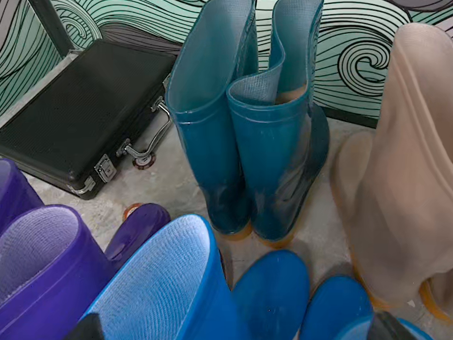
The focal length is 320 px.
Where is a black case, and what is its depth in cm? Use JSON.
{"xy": [63, 137], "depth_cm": 51.9}
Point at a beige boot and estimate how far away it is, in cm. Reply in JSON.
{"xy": [430, 181], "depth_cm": 21.2}
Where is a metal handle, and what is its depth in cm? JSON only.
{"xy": [142, 157], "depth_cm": 55.2}
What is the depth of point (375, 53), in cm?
51.1
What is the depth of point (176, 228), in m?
0.182
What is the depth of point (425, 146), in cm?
21.3
